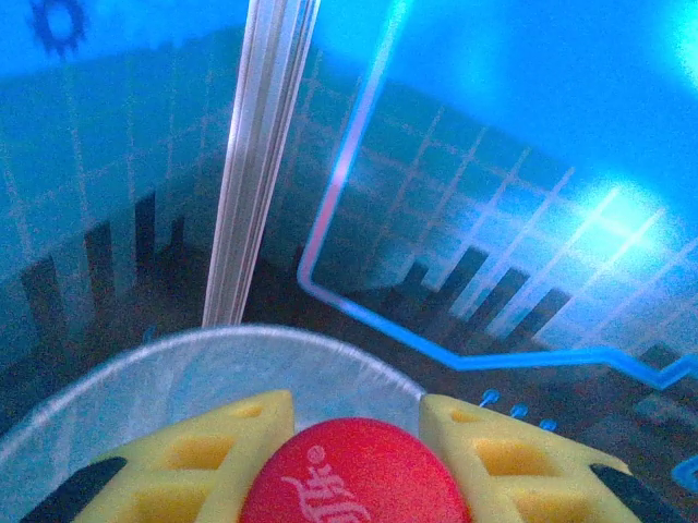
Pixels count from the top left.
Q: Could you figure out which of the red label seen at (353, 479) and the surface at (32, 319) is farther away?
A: The surface at (32, 319)
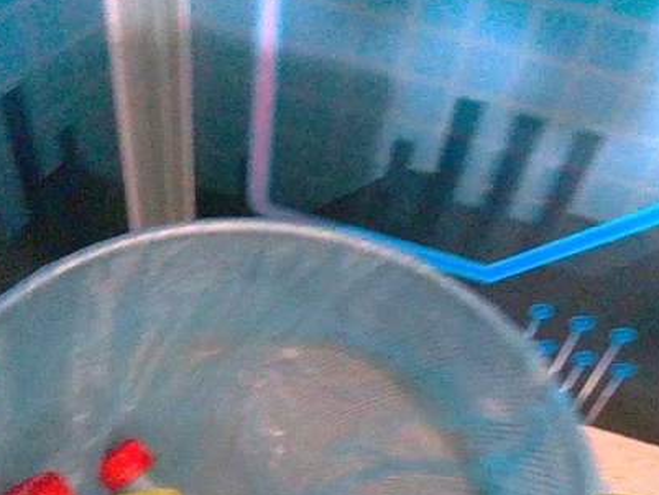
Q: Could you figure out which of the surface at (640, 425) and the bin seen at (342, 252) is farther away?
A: The surface at (640, 425)
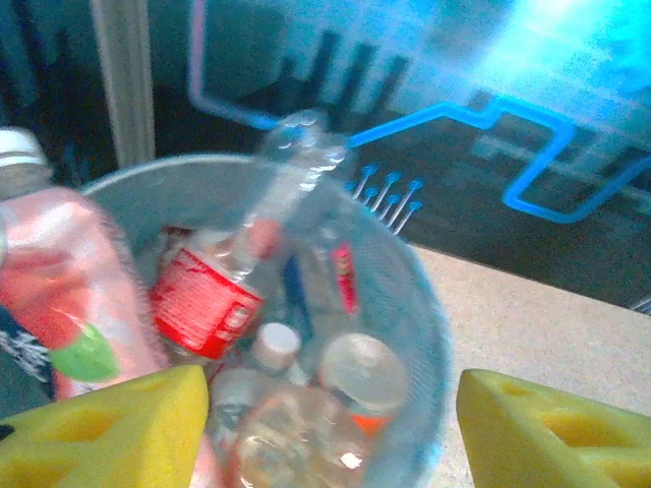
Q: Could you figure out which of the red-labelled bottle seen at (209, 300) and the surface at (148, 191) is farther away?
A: The surface at (148, 191)
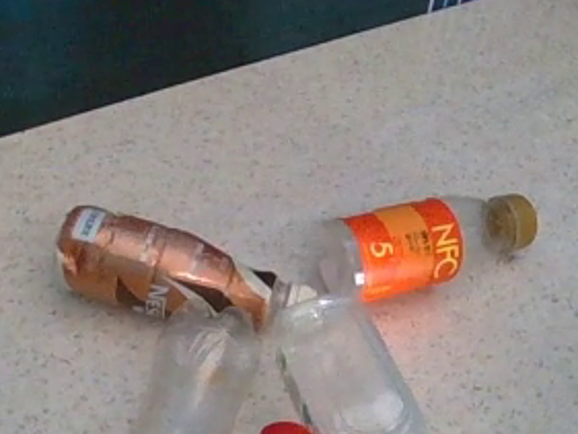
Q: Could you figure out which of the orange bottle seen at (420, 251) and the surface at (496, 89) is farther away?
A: The surface at (496, 89)
